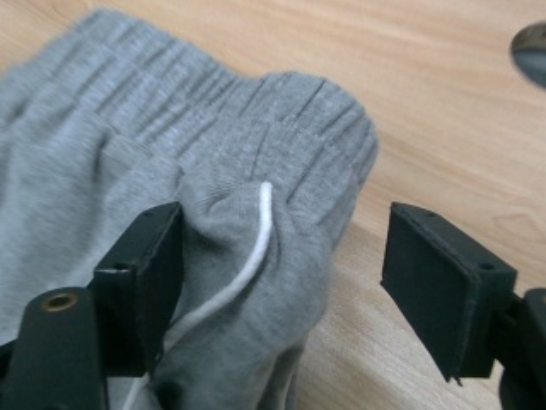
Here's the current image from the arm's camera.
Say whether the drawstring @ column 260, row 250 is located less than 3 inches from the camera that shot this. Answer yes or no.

no

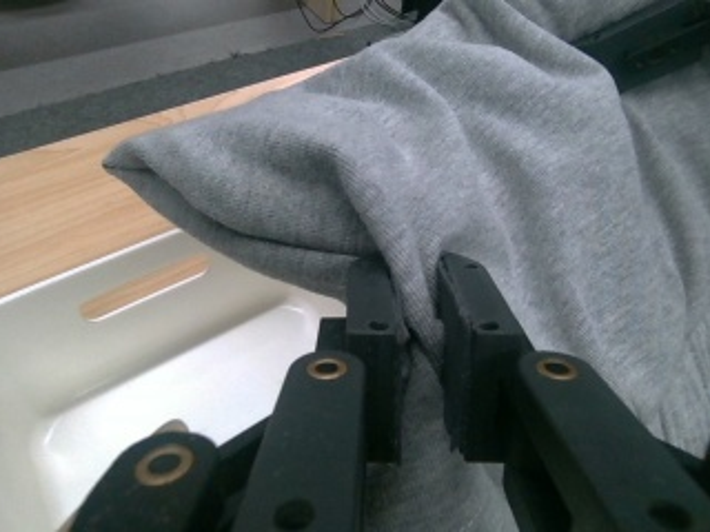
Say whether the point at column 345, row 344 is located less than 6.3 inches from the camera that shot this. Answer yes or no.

yes

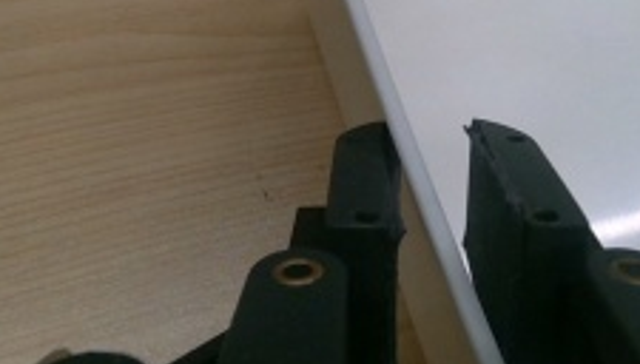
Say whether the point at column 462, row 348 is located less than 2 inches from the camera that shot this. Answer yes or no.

no

